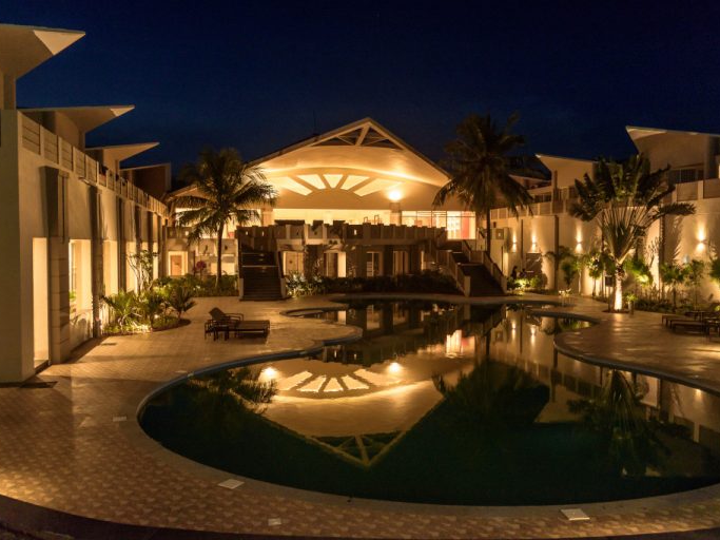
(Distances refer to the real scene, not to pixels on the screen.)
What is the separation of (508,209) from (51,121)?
30117 millimetres

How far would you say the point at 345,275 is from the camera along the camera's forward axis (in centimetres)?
4190

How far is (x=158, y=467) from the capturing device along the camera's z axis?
7.89 meters

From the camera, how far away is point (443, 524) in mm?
6273

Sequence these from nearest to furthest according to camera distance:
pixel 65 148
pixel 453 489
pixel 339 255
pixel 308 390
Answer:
pixel 453 489, pixel 308 390, pixel 65 148, pixel 339 255

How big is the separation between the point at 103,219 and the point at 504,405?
46.6ft

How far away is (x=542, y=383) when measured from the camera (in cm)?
1382

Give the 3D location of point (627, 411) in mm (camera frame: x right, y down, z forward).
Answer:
(5066, 2683, 11603)

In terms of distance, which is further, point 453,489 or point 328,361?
point 328,361

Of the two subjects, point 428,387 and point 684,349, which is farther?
point 684,349

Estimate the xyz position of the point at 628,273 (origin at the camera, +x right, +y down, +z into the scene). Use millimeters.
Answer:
(13167, 181, 30042)

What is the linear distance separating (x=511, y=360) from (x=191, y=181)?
25294 mm

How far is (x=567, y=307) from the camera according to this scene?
28.8m

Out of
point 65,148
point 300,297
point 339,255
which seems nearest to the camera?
point 65,148

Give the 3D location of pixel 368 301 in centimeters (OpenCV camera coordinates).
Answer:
(46, 170, 3335)

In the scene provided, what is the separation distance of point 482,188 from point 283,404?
27.2 m

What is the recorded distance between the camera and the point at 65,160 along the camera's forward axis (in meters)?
15.6

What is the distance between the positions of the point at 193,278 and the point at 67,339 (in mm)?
19013

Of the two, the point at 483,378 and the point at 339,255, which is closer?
the point at 483,378

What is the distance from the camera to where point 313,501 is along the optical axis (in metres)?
6.89

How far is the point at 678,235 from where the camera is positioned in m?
27.2

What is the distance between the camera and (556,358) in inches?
662

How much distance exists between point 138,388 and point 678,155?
95.5 feet
